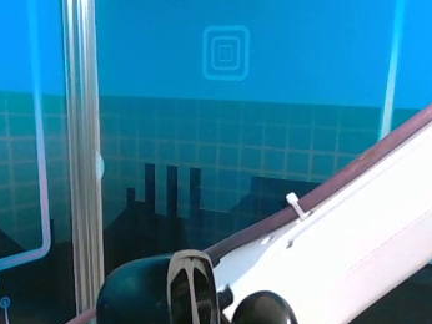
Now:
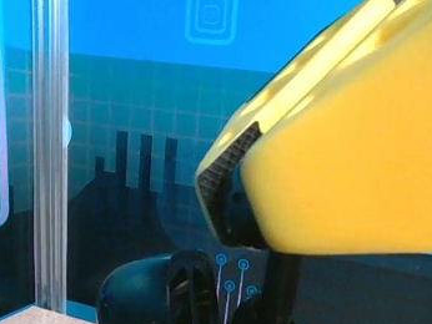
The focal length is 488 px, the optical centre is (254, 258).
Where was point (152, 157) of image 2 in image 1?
[178, 186]
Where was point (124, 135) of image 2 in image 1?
[151, 167]
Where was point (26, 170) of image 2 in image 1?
[65, 203]
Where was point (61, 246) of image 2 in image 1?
[99, 271]
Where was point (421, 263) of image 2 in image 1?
out of view
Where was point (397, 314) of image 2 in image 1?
out of view
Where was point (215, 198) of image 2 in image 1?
moved
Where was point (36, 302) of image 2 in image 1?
out of view
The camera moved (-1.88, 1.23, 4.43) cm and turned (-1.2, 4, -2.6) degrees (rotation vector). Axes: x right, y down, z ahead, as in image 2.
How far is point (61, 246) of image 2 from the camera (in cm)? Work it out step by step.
Match in image 1: (99, 271)
Lens distortion: small
Without the rotation = (99, 271) rotated by (1.2, -4, 2.6) degrees = (60, 253)
Shift in y = 253 - 246 = 7 px, too small to triangulate
Depth ≈ 82.6 cm
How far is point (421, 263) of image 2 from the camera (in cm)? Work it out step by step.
Match in image 1: out of view, so can't triangulate
Depth ≈ 64.9 cm
